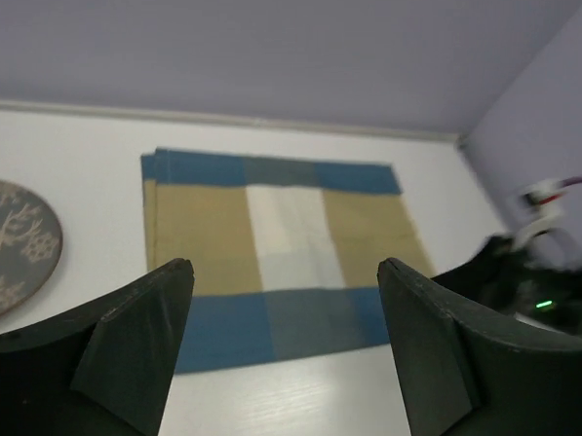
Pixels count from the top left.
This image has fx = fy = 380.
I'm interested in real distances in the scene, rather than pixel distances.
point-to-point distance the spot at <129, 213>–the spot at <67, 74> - 0.266 m
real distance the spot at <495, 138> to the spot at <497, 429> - 0.978 m
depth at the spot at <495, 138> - 0.903 m
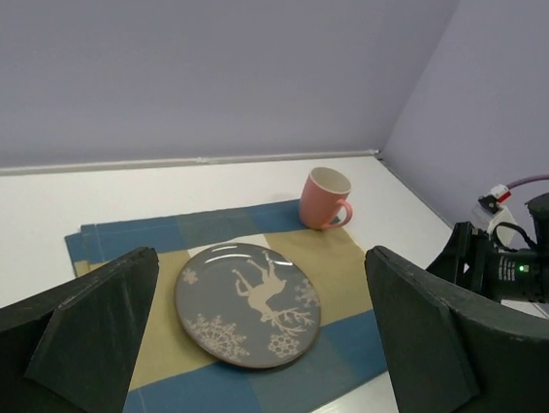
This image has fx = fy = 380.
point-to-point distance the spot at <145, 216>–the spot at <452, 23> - 0.814 m
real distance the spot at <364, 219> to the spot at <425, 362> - 0.733 m
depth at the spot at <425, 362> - 0.091 m
